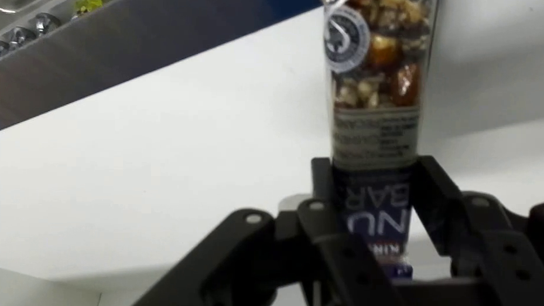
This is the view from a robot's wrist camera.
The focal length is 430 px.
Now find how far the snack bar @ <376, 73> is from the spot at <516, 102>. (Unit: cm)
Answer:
9.2 centimetres
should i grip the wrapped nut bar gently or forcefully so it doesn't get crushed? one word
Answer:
gently
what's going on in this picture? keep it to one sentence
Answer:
a black robotic gripper is holding a wrapped nut bar upside down above a plain white surface.
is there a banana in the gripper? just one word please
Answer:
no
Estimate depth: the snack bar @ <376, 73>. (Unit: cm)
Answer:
13.1 centimetres
